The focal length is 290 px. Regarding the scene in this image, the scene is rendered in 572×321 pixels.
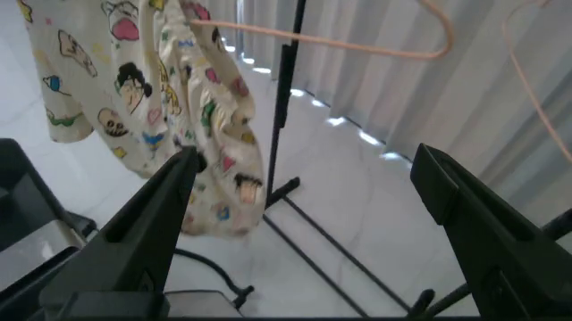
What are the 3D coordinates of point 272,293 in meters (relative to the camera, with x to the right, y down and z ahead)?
(-0.046, 0.496, 1.052)

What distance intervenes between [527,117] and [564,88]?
120 mm

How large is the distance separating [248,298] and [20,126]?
4.642 ft

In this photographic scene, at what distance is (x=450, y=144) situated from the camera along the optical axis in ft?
4.077

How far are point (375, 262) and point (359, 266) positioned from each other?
7.7 centimetres

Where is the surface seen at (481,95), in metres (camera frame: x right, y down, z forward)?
(0.713, -0.230, 1.032)

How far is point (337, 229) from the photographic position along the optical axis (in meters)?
1.261

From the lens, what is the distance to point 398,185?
145.7 centimetres

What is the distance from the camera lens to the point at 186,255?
3.622ft

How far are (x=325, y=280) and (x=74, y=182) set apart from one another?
115.4cm

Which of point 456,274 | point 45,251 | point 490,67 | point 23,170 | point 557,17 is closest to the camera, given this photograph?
point 45,251

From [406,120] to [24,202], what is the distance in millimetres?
1341

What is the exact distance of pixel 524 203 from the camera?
1087 millimetres

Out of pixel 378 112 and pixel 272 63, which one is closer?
pixel 378 112

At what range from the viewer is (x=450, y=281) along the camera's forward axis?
1.150 meters

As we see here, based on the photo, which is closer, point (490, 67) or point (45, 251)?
point (45, 251)

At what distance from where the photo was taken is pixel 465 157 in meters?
1.205

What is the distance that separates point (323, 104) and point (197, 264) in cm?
114.7

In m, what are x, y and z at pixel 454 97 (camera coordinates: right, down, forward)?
(0.663, -0.241, 1.116)

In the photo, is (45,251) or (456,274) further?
(456,274)

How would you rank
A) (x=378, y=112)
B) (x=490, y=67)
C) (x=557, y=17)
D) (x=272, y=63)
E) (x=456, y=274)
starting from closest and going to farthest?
1. (x=557, y=17)
2. (x=490, y=67)
3. (x=456, y=274)
4. (x=378, y=112)
5. (x=272, y=63)

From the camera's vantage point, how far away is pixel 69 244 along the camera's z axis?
0.345 m

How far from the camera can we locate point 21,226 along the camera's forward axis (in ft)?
1.180
